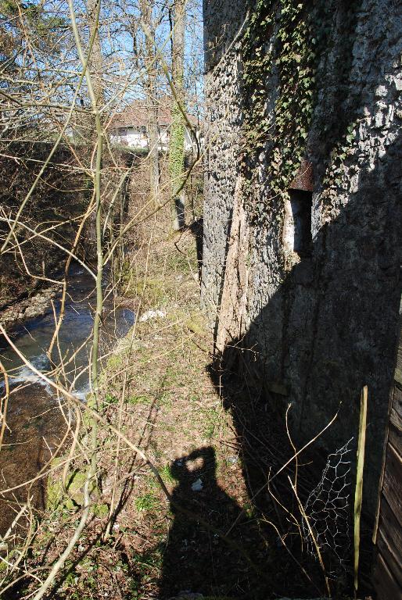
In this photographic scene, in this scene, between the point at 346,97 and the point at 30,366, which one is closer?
the point at 30,366

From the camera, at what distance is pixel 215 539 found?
3592 millimetres

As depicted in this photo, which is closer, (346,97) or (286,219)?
(346,97)

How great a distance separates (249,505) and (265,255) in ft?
9.73

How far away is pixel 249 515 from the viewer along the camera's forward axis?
374cm

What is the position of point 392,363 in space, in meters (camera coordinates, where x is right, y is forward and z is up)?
(1.51, 3.04, -0.50)

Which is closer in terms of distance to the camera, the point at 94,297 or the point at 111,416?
the point at 111,416

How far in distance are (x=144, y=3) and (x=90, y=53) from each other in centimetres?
716

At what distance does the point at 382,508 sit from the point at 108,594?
9.11 feet

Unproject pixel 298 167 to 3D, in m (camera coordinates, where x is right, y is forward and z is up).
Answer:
(1.05, 4.16, 1.43)

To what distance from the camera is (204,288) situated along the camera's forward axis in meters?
7.66

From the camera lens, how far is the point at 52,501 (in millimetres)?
4289

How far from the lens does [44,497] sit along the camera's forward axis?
465cm

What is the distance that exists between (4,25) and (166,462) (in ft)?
25.6

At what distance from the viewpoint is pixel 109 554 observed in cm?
357

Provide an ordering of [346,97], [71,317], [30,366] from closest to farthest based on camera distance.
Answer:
[30,366], [346,97], [71,317]

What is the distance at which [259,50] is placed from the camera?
4801 millimetres

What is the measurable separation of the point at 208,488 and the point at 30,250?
1034cm

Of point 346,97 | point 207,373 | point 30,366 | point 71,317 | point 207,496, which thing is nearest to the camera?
point 30,366

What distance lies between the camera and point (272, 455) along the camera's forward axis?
4312 mm

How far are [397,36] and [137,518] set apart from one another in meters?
4.82

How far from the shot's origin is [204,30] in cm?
668

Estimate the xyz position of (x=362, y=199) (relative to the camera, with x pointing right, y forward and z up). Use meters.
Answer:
(1.38, 3.29, 0.86)
